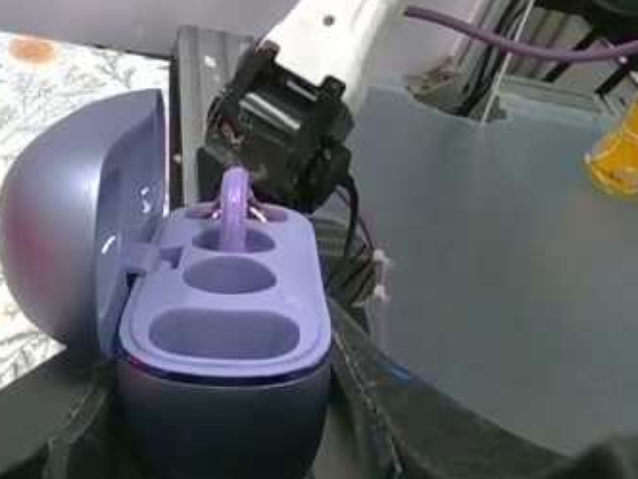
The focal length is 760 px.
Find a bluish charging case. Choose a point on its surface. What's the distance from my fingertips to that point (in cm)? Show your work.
Where the fingertips would meet: pixel (231, 308), depth: about 14.9 cm
Bluish charging case: pixel (218, 335), depth: about 9.6 cm
Forward = object depth - fingertip depth = 9.6 - 14.9 = -5.3 cm
Right of the fingertips: about -0.1 cm
Down from the fingertips: about -0.3 cm
Distance = sqrt(forward^2 + right^2 + down^2) = sqrt((-5.3)^2 + (-0.1)^2 + (-0.3)^2) = 5.3 cm
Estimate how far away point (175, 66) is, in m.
0.713
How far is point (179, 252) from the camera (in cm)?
11.5
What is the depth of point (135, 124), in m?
0.110
